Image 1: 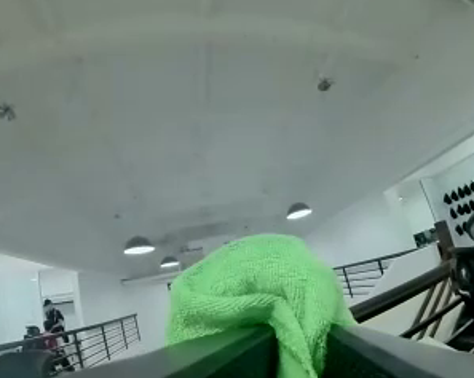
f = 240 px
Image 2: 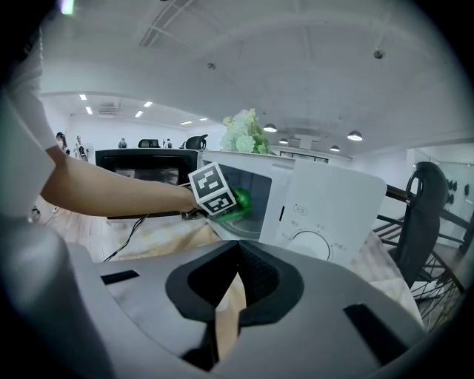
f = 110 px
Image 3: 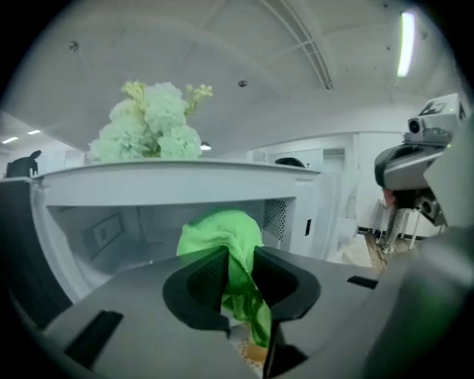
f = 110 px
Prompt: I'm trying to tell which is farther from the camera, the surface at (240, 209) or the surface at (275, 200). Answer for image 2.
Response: surface at (240, 209)

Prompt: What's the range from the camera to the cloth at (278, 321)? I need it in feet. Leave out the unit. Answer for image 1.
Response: 0.3

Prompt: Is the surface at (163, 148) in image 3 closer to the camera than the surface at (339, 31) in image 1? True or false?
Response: True.

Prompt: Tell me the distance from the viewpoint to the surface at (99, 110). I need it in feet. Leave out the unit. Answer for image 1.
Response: 9.4

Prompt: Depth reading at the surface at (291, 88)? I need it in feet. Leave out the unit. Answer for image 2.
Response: 8.4

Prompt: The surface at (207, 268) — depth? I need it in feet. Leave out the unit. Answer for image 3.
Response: 0.2

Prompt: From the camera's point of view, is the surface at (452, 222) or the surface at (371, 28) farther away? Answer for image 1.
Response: surface at (452, 222)

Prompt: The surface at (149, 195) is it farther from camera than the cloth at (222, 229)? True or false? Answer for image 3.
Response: False.

